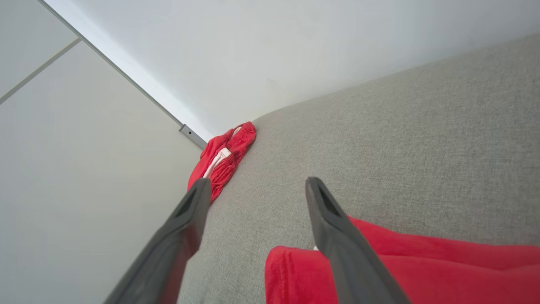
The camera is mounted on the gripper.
distance camera to pixel x=372, y=218 (cm) = 20.4
Euclidean pixel x=331, y=125–pixel x=55, y=249 (cm) = 96.8
est. distance pixel x=229, y=184 to pixel x=462, y=301 (cm) = 36.5
pixel x=462, y=301 distance from viewpoint (cm) = 10.9
pixel x=229, y=184 depth (from camera) (cm) = 43.4
camera range gap pixel x=128, y=86 over pixel x=59, y=214 (cm) = 20.6
d(pixel x=128, y=86, pixel x=372, y=218) (cm) = 107.6
pixel x=331, y=125 camera range (cm) = 34.2
